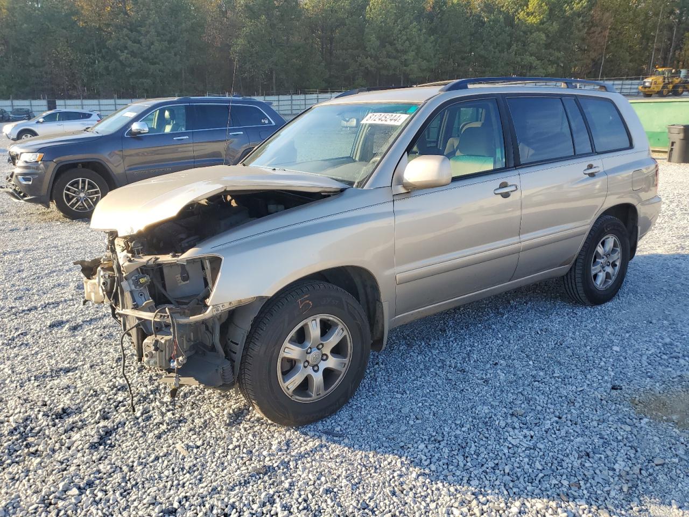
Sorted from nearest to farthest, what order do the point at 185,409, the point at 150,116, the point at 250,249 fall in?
the point at 250,249 < the point at 185,409 < the point at 150,116

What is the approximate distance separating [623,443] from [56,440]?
3.18 m

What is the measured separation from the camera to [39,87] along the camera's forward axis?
55.6 m

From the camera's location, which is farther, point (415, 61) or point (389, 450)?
point (415, 61)

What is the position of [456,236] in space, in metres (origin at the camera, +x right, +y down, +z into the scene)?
(0.76, -0.15, 3.68)

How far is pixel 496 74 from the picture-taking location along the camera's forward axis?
71.8 m

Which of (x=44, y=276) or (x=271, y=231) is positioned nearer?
(x=271, y=231)

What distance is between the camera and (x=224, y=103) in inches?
386

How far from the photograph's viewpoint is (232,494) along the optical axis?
8.62 feet

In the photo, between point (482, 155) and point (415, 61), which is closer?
point (482, 155)

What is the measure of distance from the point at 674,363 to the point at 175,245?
140 inches

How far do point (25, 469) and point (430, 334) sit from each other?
115 inches

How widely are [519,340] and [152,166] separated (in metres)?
7.08

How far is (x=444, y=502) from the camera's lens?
2578 millimetres

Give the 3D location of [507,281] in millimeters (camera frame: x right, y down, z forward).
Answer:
(1283, 184, 4227)

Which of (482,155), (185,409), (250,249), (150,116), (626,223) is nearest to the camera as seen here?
(250,249)

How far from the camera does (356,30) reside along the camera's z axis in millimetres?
66062

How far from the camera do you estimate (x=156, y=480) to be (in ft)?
8.95

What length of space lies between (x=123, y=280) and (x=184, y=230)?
18.8 inches

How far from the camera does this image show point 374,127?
377 cm

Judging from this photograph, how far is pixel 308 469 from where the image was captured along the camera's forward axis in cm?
281

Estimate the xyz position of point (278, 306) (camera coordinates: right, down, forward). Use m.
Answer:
(-0.36, 0.26, 2.93)

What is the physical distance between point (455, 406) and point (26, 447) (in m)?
2.50
